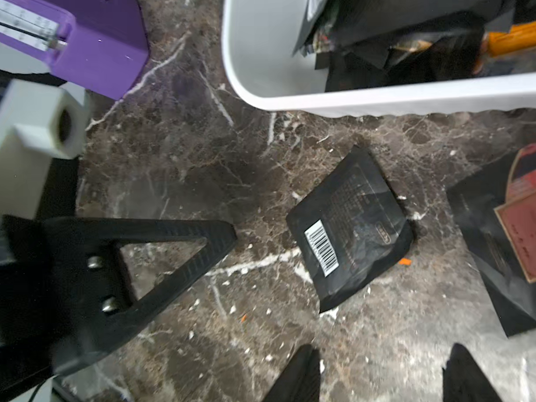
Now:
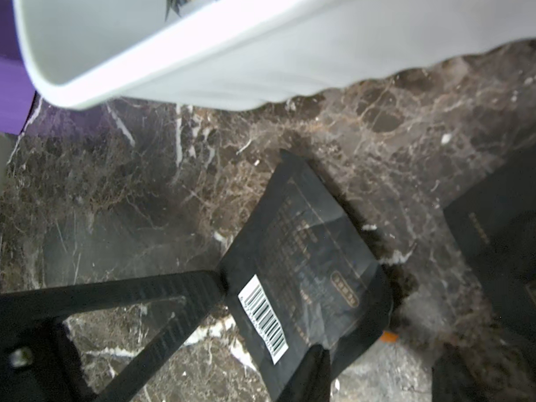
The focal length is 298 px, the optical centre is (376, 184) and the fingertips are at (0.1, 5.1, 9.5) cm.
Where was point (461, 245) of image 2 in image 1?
[454, 211]
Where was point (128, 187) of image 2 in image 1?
[222, 154]
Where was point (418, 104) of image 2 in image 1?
[439, 131]
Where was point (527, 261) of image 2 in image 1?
[486, 221]
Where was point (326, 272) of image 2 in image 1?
[373, 222]
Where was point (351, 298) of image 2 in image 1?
[386, 238]
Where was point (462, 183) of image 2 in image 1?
[458, 178]
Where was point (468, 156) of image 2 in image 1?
[463, 164]
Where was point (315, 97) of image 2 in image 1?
[378, 117]
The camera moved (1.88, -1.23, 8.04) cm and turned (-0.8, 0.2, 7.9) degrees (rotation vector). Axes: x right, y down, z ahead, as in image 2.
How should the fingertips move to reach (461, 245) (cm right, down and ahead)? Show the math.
In image 1: (454, 211)
Lens distortion: small
With the camera's turn undone = (454, 211) rotated by (0.8, -0.2, -7.9) degrees = (456, 196)
Disparity in y = 196 - 245 = -49 px
Pixels from centre = 196 - 184 = 12 px
Depth = (focal length × move down - pixels from centre × move ahead) / disparity = (298 × (-1.23) - 12 × 8.04) / (-49) = (-366.54 - 96.48) / (-49) = -463.02 / (-49) = 9.4 cm
Right of the camera = (x - centre x) × depth / focal length = (461 - 376) × 9.4 / 298 = 2.7 cm
Down from the camera = (y - centre y) × depth / focal length = (245 - 184) × 9.4 / 298 = 1.9 cm
From the fingertips = (right, down, depth) - fingertips = (2.7, 1.9, 9.4) - (0.1, 5.1, 9.5) = (2.6, -3.2, -0.1) cm
Between the fingers? no
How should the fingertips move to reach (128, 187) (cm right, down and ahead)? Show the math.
In image 1: (222, 154)
Lens distortion: small
With the camera's turn undone = (222, 154) rotated by (0.8, -0.2, -7.9) degrees = (218, 171)
Disparity in x = 218 - 128 = 90 px
Pixels from centre = 218 - 376 = -158 px
Depth = (focal length × move right - pixels from centre × move ahead) / disparity = (298 × 1.88 - (-158) × 8.04) / 90 = (560.24 - (-1270.32)) / 90 = 1830.56 / 90 = 20.3 cm
Right of the camera = (x - centre x) × depth / focal length = (128 - 376) × 20.3 / 298 = -16.9 cm
Down from the camera = (y - centre y) × depth / focal length = (187 - 184) × 20.3 / 298 = 0.2 cm
From the fingertips = (right, down, depth) - fingertips = (-16.9, 0.2, 20.3) - (0.1, 5.1, 9.5) = (-17.0, -4.9, 10.8) cm
Between the fingers? no
